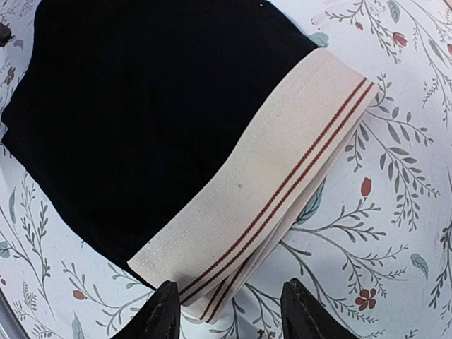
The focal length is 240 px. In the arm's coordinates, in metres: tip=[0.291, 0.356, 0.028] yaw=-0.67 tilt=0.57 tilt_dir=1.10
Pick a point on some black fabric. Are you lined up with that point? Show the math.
Black fabric: pixel (138, 94)
Going straight down, the gripper lands at: (233, 281)
Gap right in the image: about -0.048 m
Gap up in the image: about 0.096 m
Image right, in the arm's axes = (cos(yaw), sin(yaw)) = (cos(-0.67), sin(-0.67)) = (0.784, -0.621)
Image up, in the arm's axes = (-sin(yaw), cos(yaw)) = (0.621, 0.784)
Move = gap right * image right + gap up * image up = -0.048 * (0.784, -0.621) + 0.096 * (0.621, 0.784) = (0.022, 0.105) m
New position = tip + move = (0.291, 0.356) + (0.022, 0.105) = (0.313, 0.461) m
Distance to move = sqrt(0.022^2 + 0.105^2) = 0.107 m
Lined up (within 0.02 m)? 0.107 >= 0.02, so no
